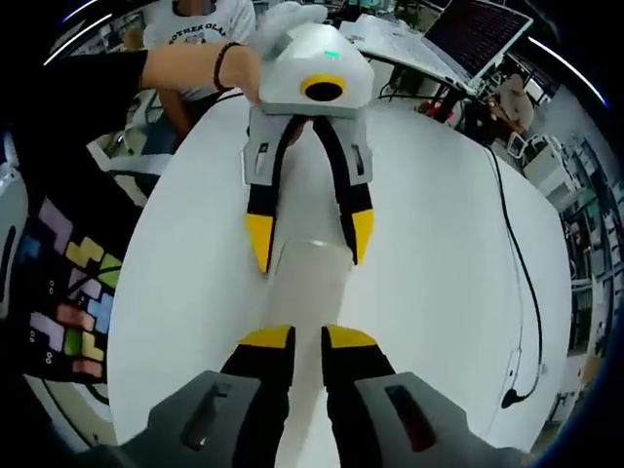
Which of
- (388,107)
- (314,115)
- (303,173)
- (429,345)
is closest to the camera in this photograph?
(314,115)

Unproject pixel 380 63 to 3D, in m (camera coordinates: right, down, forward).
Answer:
(0.486, -1.152, 0.976)

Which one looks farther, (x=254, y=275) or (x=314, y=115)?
(x=254, y=275)

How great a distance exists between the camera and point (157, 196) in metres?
0.210

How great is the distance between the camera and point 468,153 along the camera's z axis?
30.0 centimetres

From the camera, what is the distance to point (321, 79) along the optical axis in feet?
0.294

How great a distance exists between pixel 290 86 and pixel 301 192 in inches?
5.29

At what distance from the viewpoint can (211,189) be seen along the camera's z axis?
0.218m

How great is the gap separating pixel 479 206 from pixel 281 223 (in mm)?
311

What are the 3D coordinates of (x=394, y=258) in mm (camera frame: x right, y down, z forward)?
(90, 27, 204)

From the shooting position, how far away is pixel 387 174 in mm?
247

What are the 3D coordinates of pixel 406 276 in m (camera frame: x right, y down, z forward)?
(0.103, 0.045, 0.198)

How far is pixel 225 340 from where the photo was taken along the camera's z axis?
16.0 centimetres

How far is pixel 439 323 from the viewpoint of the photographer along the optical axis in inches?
7.05

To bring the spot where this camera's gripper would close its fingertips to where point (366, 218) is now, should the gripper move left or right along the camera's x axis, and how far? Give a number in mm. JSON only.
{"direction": "right", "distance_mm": 35}

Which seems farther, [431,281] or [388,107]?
[388,107]

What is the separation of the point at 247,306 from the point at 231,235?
0.073m

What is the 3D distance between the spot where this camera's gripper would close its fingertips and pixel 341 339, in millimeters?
39

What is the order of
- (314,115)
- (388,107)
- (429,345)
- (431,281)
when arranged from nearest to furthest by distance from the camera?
(314,115) → (429,345) → (431,281) → (388,107)

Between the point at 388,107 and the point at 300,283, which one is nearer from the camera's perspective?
the point at 300,283

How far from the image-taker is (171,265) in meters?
0.181

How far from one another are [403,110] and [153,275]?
478 millimetres

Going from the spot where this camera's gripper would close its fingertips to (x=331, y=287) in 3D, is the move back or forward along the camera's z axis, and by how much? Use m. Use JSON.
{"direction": "forward", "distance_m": 0.029}

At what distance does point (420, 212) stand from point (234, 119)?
0.299m

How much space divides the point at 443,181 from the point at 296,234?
0.234 metres

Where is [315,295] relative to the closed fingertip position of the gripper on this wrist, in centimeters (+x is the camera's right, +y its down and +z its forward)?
(-0.6, -0.8, 2.4)

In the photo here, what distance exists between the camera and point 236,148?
245mm
